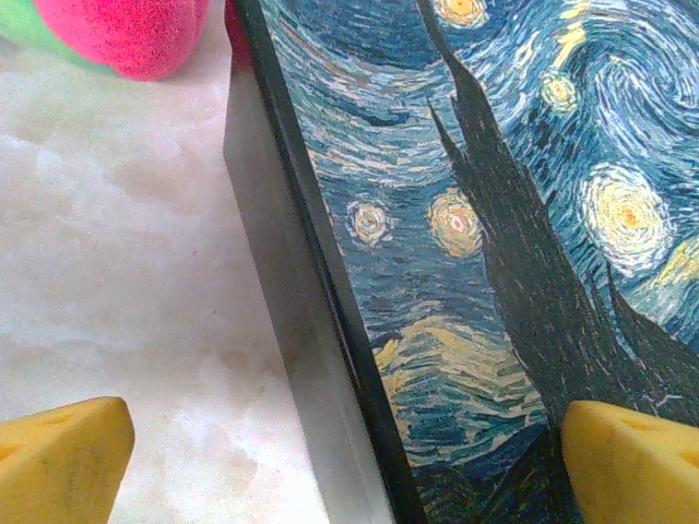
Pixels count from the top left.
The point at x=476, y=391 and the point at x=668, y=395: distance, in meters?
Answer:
0.055 m
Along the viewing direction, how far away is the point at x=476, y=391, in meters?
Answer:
0.091 m
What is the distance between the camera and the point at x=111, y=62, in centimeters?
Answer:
12.3 cm
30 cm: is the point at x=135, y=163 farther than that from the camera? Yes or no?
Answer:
no
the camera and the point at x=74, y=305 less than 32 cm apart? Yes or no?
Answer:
yes
